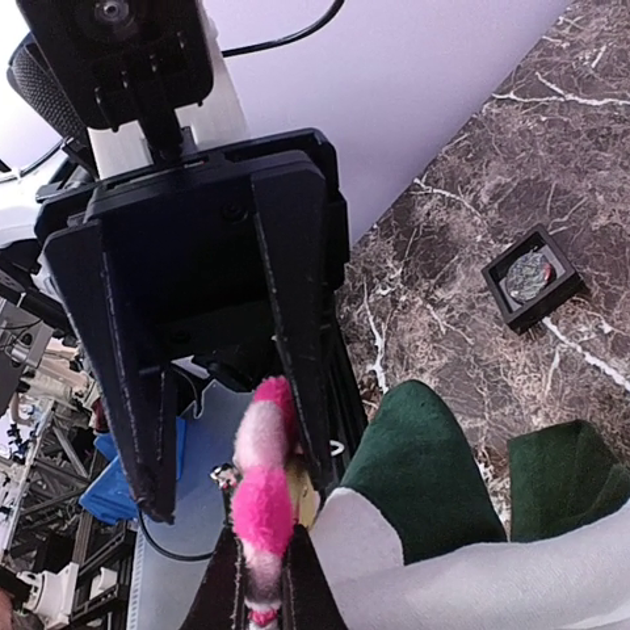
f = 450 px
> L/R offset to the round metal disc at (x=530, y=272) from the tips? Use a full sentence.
For the fingers to line up with the round metal disc at (x=530, y=272), the hand should shift 21.1 centimetres to the right.
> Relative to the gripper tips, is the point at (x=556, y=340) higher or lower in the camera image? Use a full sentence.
In the camera image, the point at (x=556, y=340) appears higher than the gripper tips.
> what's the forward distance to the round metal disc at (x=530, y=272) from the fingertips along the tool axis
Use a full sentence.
For the fingertips to be even with the round metal disc at (x=530, y=272), the arm must advance 23.6 centimetres.
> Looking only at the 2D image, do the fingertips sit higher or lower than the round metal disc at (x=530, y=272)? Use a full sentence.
In the 2D image, the fingertips appear lower than the round metal disc at (x=530, y=272).
